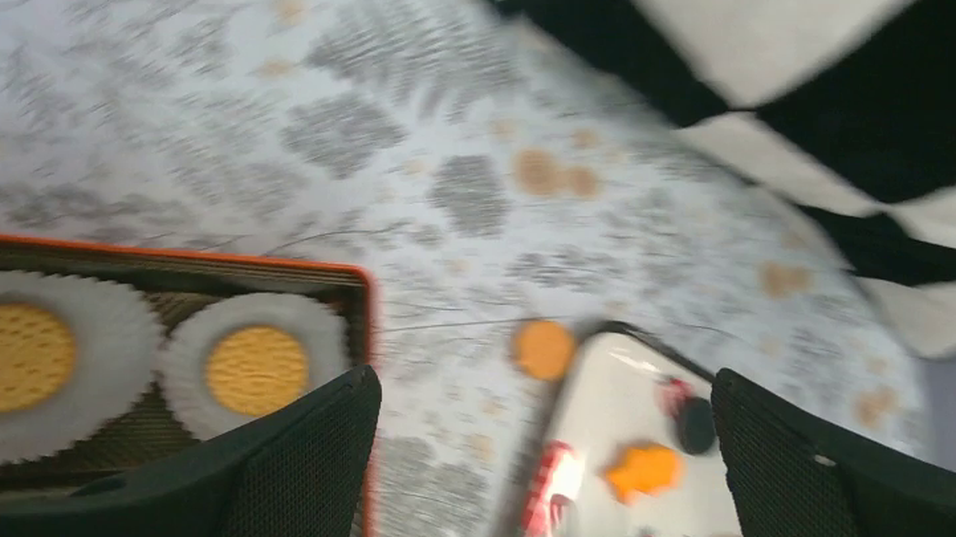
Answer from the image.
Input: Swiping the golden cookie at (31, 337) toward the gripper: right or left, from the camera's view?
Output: Right.
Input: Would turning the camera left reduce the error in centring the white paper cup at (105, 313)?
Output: Yes.
